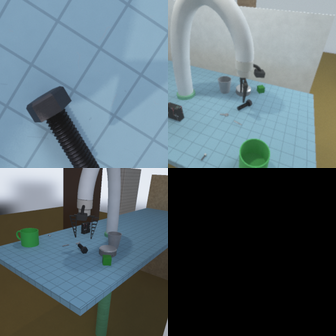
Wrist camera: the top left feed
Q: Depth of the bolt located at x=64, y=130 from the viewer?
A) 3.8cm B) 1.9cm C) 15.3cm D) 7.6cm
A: C) 15.3cm
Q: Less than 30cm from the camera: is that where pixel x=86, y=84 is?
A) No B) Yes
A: B) Yes
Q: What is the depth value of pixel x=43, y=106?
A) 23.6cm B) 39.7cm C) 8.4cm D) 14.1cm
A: D) 14.1cm
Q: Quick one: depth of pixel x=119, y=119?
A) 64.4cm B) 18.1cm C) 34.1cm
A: B) 18.1cm
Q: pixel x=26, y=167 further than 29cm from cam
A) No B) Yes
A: A) No
